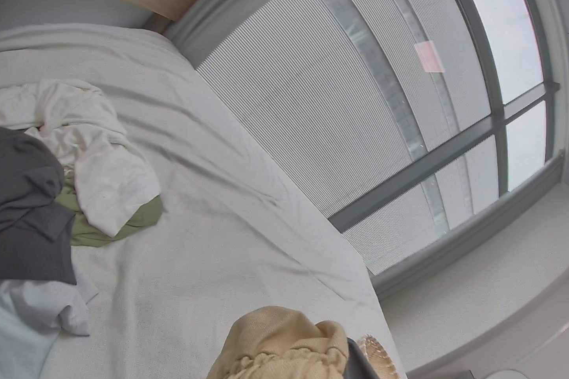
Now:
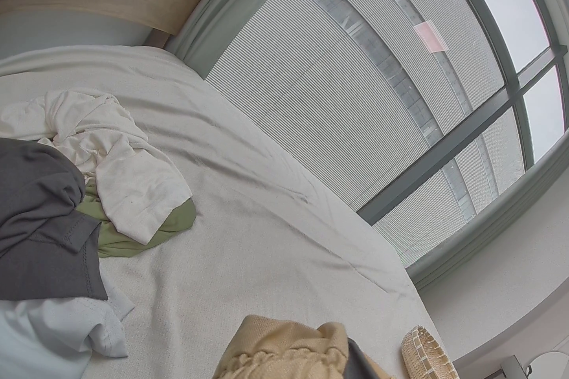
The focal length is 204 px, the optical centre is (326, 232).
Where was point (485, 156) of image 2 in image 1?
[465, 177]
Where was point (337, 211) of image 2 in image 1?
[307, 216]
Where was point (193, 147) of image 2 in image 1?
[169, 143]
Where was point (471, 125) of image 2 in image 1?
[455, 145]
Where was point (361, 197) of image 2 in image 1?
[335, 204]
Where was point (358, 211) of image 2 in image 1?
[330, 218]
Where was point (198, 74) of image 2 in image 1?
[190, 63]
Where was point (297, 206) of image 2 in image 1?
[264, 209]
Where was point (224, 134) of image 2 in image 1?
[203, 130]
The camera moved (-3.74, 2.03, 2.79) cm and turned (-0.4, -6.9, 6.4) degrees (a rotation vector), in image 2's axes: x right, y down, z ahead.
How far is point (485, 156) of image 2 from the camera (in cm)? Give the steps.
Same point in image 1: (465, 177)
Lens distortion: too large to triangulate
Depth by eye ≈ 128.7 cm
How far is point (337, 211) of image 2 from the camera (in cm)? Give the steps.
Same point in image 1: (307, 216)
Lens distortion: small
Corrected for the turn = (307, 216) rotated by (0.4, 6.9, -6.4) degrees = (330, 215)
Shift in x = 330 − 337 = -7 px, too small to triangulate
Depth by eye ≈ 98.6 cm
